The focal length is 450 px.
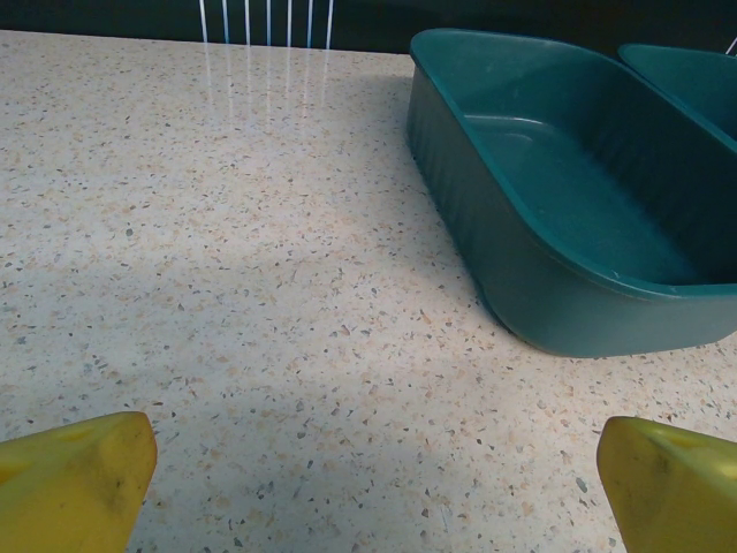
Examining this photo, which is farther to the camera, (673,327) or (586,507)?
(673,327)

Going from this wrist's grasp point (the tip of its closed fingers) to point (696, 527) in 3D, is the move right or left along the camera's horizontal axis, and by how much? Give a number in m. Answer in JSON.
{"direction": "right", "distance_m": 0.048}

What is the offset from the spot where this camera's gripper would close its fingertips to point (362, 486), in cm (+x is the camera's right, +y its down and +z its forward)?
(-0.3, 4.1, 6.6)

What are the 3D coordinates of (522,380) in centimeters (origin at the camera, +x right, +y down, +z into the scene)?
(6.9, 4.7, 20.0)

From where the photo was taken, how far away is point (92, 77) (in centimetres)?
32.0

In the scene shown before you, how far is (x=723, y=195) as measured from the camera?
248 millimetres

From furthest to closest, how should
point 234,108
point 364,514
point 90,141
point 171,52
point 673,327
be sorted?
1. point 171,52
2. point 234,108
3. point 90,141
4. point 673,327
5. point 364,514

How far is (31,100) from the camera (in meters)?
0.29

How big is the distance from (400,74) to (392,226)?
0.21 metres

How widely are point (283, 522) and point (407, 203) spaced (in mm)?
188

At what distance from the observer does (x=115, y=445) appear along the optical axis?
0.08 meters

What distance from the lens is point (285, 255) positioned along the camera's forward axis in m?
0.23

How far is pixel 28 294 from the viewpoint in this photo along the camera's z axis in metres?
0.19

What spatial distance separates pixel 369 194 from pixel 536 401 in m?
0.15

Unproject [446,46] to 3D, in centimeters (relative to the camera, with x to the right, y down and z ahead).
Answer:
(5.4, -15.9, 31.0)

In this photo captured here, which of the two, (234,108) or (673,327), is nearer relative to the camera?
(673,327)

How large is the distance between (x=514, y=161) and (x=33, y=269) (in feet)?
0.97

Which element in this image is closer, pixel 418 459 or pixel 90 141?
pixel 418 459

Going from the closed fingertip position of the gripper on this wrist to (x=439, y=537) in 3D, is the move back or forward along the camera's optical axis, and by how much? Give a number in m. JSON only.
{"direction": "forward", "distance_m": 0.058}

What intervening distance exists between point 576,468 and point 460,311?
0.08 m

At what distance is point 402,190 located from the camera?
0.28 meters

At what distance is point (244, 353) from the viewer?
0.19m

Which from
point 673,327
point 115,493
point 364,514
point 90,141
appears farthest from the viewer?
point 90,141

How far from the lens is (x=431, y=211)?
0.902 feet

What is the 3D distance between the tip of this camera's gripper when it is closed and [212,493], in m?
0.09

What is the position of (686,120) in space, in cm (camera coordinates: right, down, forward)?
(19.3, -9.4, 26.9)

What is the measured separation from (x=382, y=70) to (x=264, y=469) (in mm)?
359
